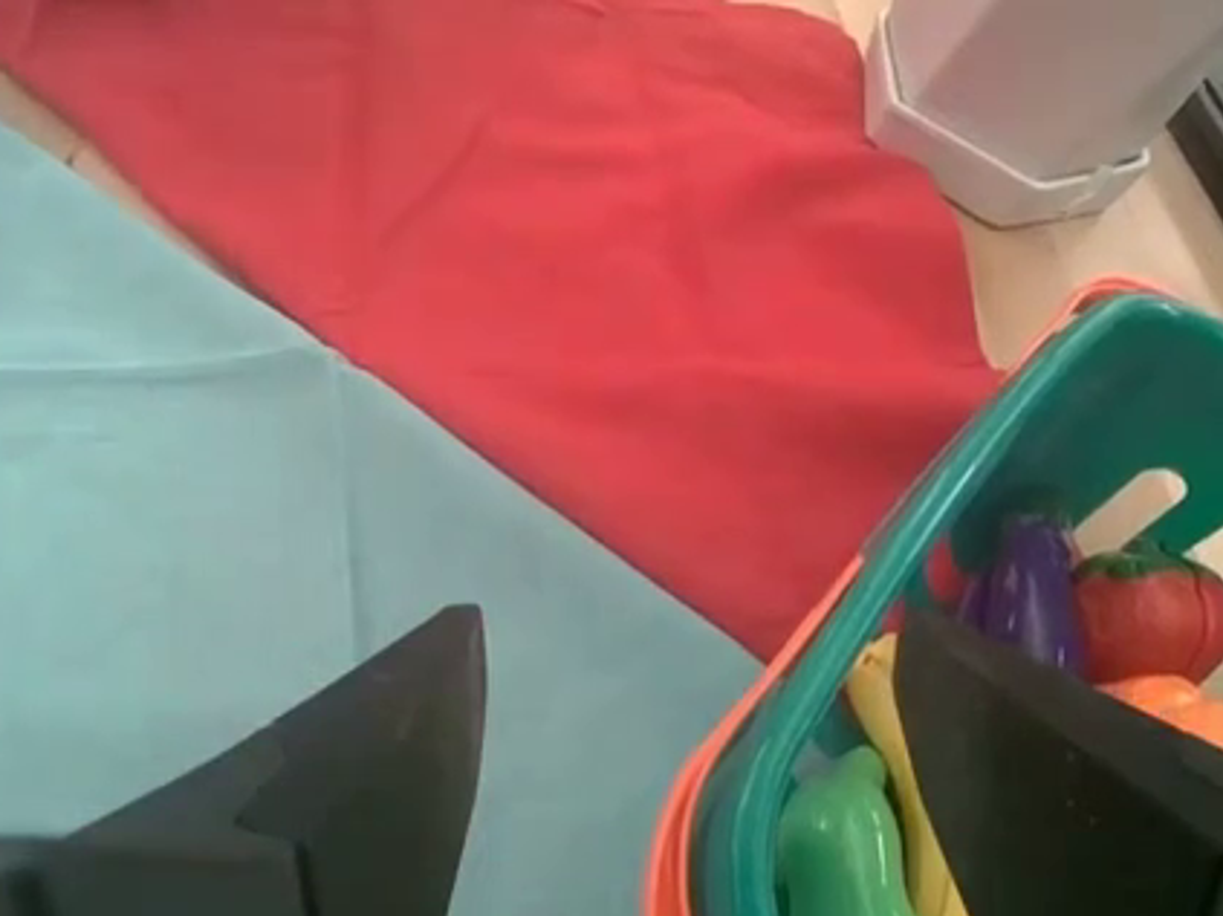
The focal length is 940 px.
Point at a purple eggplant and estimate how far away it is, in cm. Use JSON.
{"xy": [1030, 611], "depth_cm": 25.6}
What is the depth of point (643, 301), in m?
0.33
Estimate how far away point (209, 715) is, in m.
0.23
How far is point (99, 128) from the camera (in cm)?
31.6
